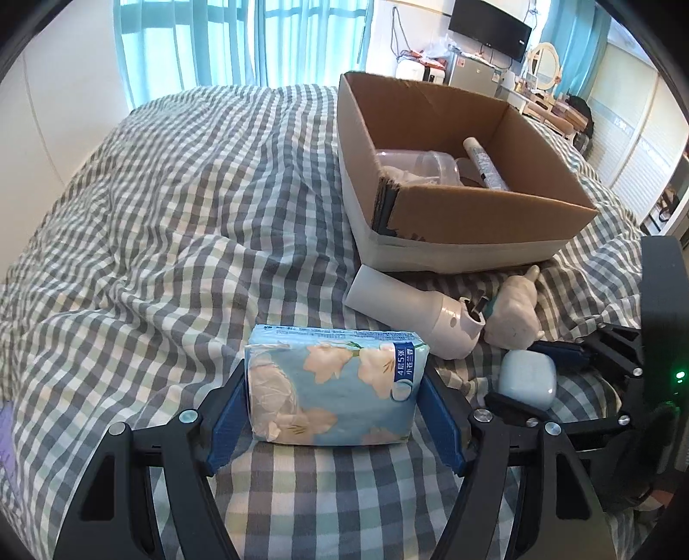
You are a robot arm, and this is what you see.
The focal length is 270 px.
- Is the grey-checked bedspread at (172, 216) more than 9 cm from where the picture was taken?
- Yes
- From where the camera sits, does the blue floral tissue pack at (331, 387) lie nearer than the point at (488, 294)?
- Yes
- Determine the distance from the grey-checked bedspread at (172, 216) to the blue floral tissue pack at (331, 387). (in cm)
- Close to 21.8 cm.
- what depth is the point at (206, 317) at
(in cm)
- Depth: 15.9 cm.
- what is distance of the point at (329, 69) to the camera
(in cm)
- Approximately 154.8 cm.
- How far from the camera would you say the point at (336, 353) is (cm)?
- Roughly 9.6 cm.
